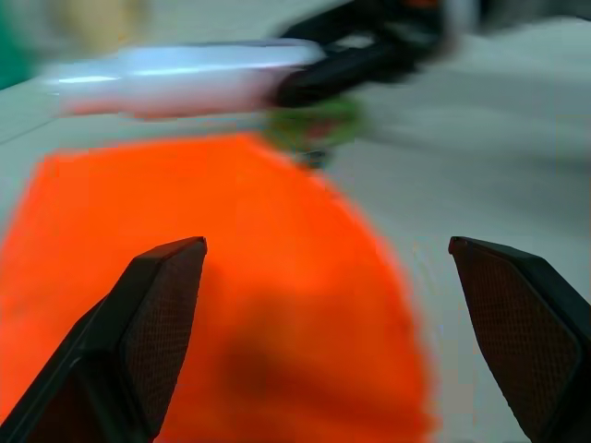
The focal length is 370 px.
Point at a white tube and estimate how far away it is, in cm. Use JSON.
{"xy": [189, 80], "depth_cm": 18.2}
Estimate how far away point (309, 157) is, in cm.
25.4
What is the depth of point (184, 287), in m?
0.086
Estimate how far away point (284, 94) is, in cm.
19.5
